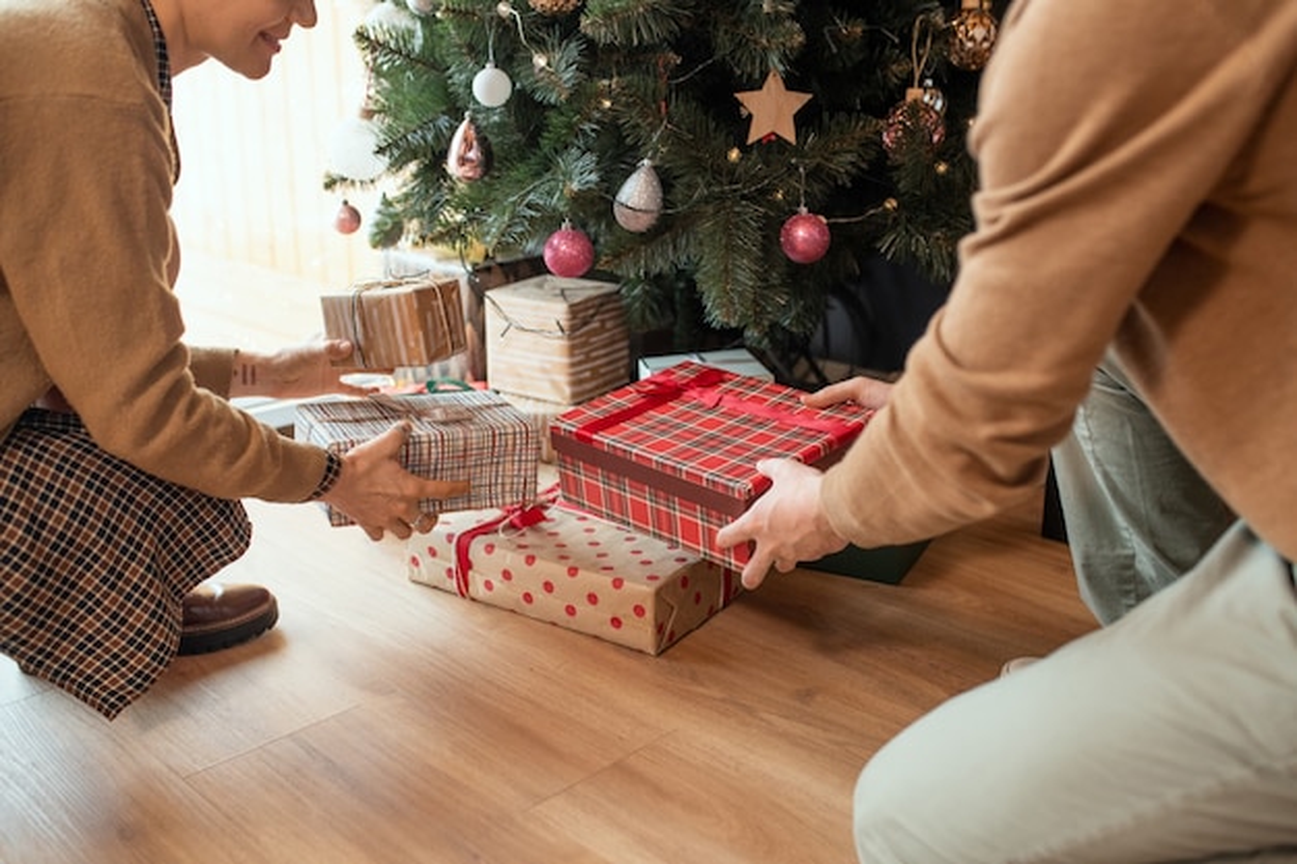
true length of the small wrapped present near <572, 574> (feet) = 1.2
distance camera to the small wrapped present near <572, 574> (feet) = 6.9
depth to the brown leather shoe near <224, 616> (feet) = 6.9
